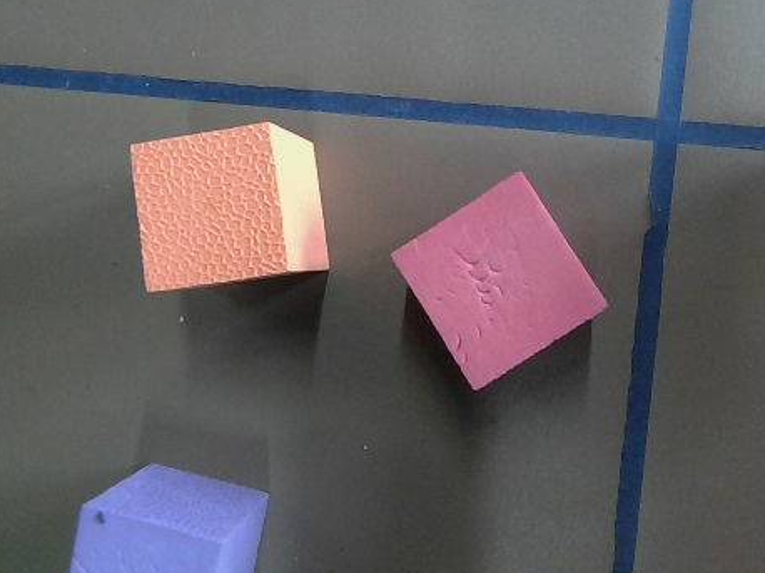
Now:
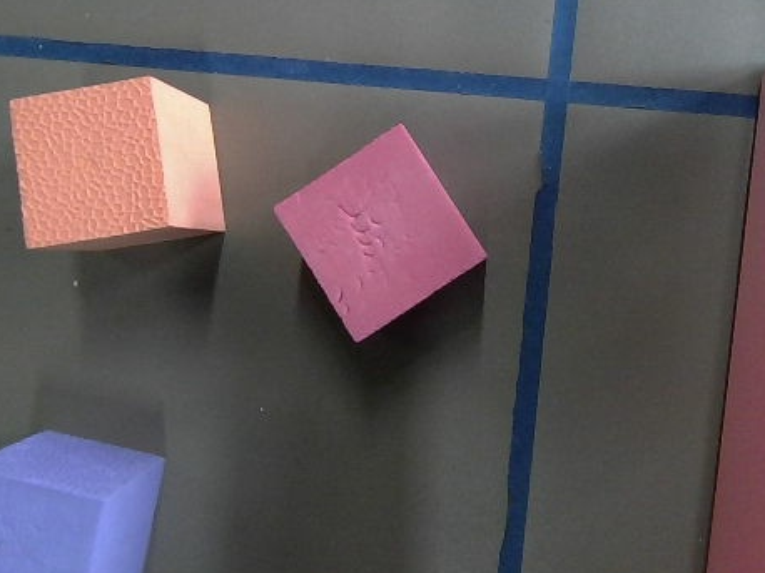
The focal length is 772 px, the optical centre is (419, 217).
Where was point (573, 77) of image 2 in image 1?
[684, 117]
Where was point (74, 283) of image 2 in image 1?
[180, 318]
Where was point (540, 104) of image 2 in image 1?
[649, 144]
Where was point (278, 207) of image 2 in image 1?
[395, 254]
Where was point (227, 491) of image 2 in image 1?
[331, 528]
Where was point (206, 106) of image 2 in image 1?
[311, 144]
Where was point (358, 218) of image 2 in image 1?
[476, 265]
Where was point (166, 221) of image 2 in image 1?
[284, 266]
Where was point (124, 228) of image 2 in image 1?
[243, 272]
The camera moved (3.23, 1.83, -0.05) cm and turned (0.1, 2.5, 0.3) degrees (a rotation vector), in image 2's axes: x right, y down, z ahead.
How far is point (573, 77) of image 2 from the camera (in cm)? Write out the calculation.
In image 1: (684, 117)
Lens distortion: small
Without the rotation = (684, 117) rotated by (-0.1, -2.5, -0.3) degrees = (646, 118)
Disparity in x = 646 - 573 = 73 px
Pixels from centre = 646 - 419 = 227 px
Depth = (focal length × move right - pixels from centre × move ahead) / disparity = (772 × 3.23 - 227 × (-0.05)) / 73 = (2493.56 - (-11.35)) / 73 = 2504.91 / 73 = 34.3 cm
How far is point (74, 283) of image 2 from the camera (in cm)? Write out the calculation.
In image 1: (180, 318)
Lens distortion: small
Without the rotation = (180, 318) rotated by (-0.1, -2.5, -0.3) degrees = (143, 322)
Disparity in x = 143 - 74 = 69 px
Pixels from centre = 143 - 419 = -276 px
Depth = (focal length × move right - pixels from centre × move ahead) / disparity = (772 × 3.23 - (-276) × (-0.05)) / 69 = (2493.56 - 13.8) / 69 = 2479.76 / 69 = 35.9 cm
